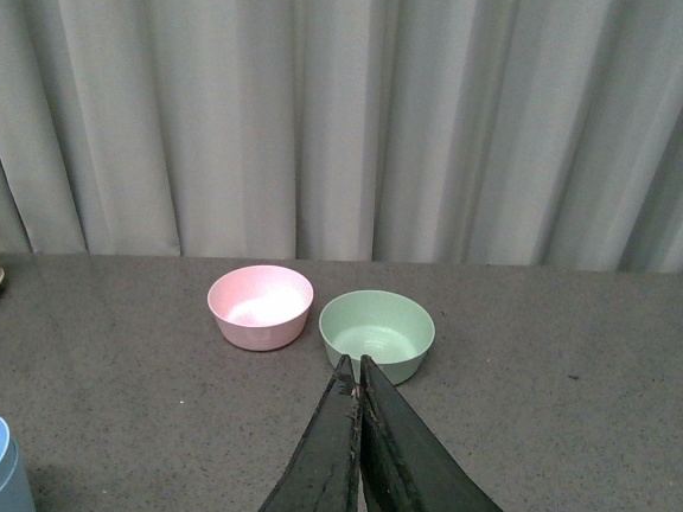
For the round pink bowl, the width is 4.5 inches.
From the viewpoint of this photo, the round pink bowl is 23.3 inches away.
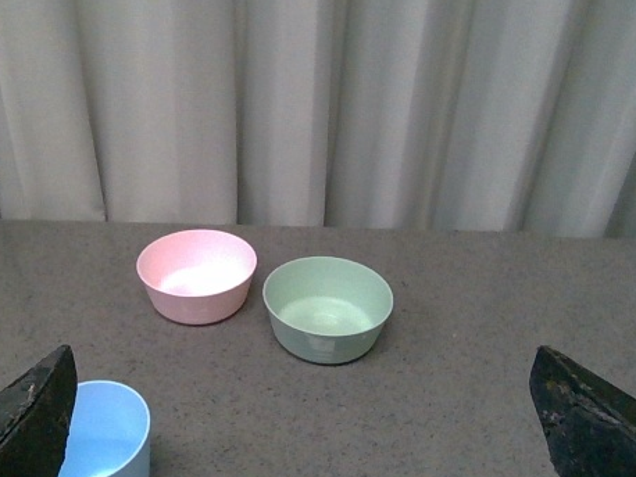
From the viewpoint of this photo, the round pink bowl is 24.0 inches away.
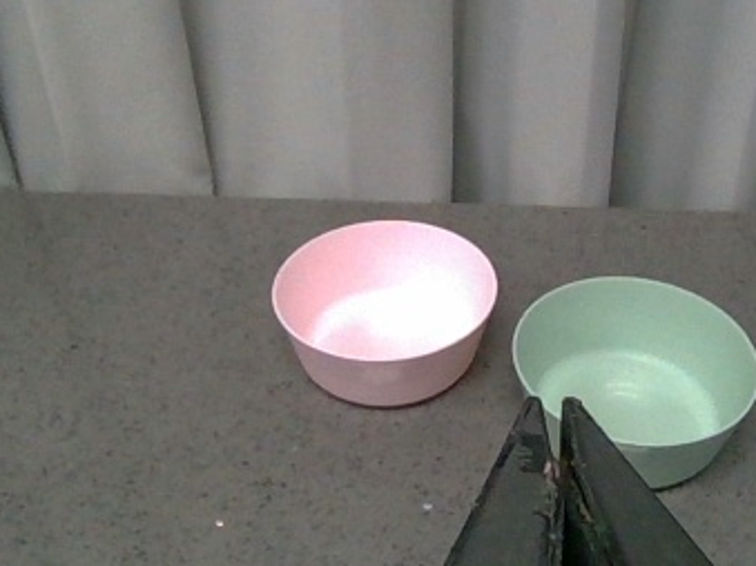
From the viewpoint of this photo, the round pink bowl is 20.9 inches away.
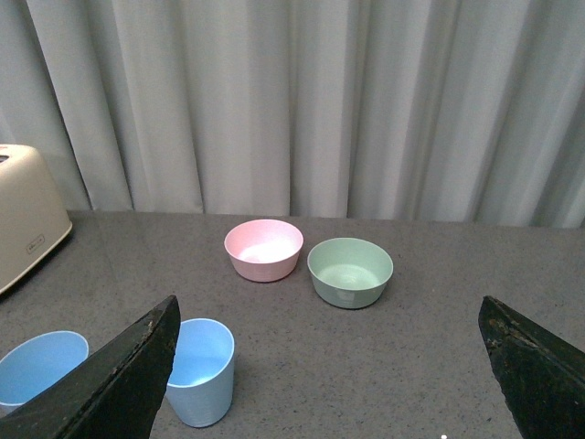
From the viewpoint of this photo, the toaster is 22.0 inches away.
